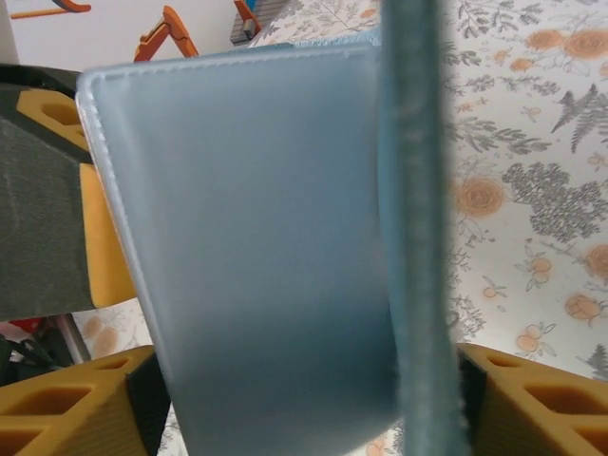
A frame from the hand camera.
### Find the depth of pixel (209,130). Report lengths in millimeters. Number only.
66

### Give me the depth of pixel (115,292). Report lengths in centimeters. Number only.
8.9

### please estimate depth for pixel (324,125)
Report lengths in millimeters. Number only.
70

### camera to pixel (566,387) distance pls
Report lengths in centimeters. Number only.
7.0

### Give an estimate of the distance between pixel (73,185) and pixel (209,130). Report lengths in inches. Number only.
1.4

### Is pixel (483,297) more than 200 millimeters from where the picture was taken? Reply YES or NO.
YES

